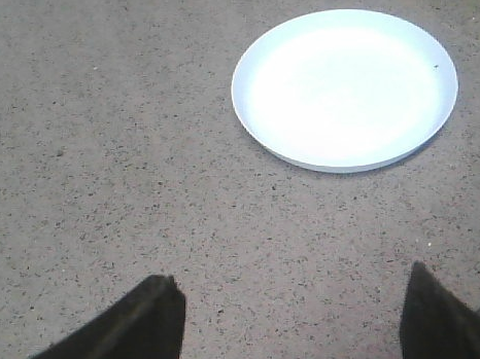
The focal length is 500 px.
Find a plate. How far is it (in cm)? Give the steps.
Pixel: (343, 91)
Edges: (232, 91), (456, 91)
Size in the image = 456 - 232 = 224 px
Real size ≈ 18.2 cm
Distance from the camera = focal length × real size / size in the image = 500 × 18.2 / 224 = 40.6 cm
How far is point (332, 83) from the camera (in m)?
0.44
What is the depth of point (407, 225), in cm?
35.5
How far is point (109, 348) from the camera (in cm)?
8.3
